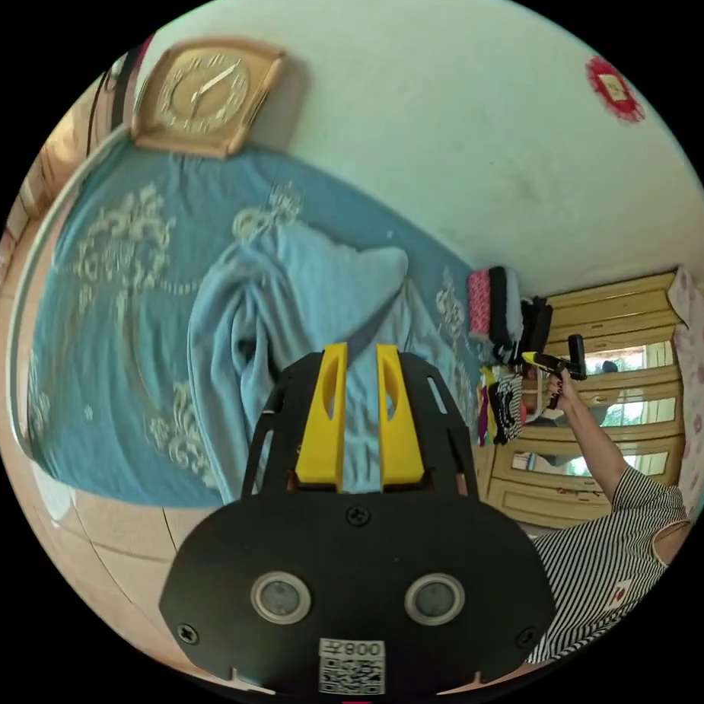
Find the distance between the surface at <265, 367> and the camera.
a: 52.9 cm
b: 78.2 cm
a
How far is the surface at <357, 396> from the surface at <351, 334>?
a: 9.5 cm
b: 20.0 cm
b
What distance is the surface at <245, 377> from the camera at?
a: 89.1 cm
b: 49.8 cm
b
